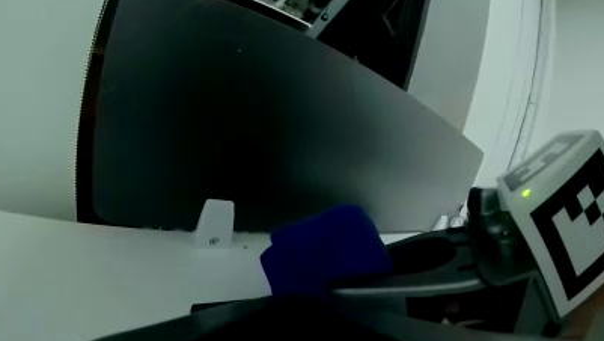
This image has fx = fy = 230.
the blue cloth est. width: 4.6 cm.
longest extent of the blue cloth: 8.7 cm.
